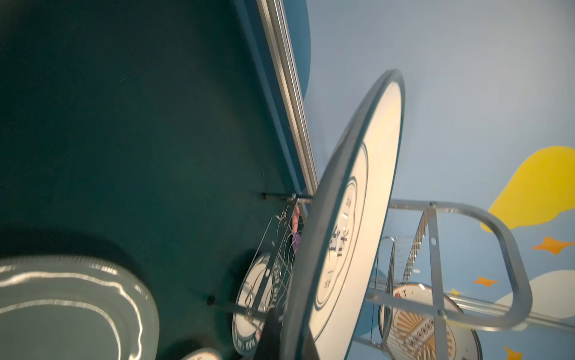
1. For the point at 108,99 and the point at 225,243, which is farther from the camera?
The point at 225,243
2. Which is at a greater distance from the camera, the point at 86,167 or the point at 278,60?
The point at 278,60
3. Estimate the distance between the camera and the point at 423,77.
13 inches
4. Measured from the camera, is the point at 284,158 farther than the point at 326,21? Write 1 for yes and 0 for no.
1
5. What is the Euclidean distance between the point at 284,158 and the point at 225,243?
11 inches
